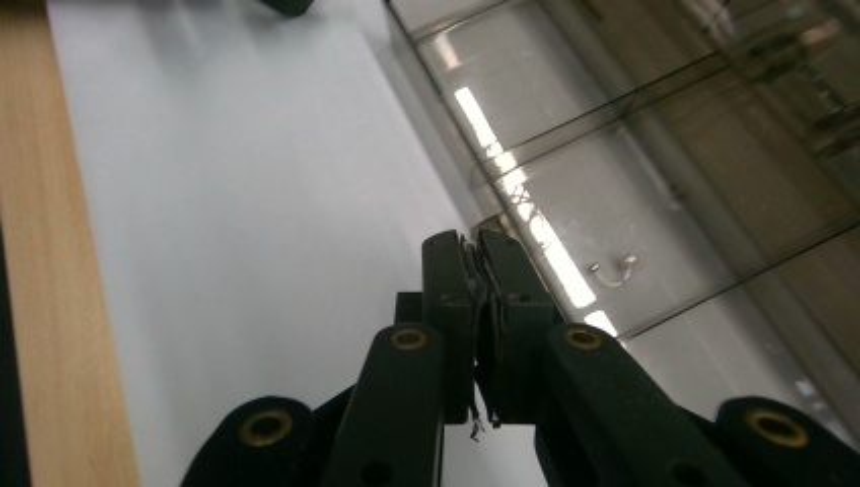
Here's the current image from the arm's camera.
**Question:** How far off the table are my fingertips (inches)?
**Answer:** About 1.8 inches

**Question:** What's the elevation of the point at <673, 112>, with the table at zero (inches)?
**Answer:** About 0.0 inches

